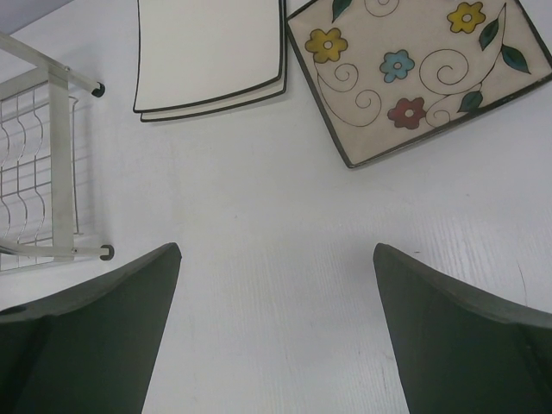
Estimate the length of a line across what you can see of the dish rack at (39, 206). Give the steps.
Actual size ≈ 27.2 cm
Edge pixels: (57, 61), (57, 260)
Size in the image = 260 - 61 = 199 px
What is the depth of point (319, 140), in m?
0.395
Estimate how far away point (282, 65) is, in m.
0.390
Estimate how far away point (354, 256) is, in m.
0.366
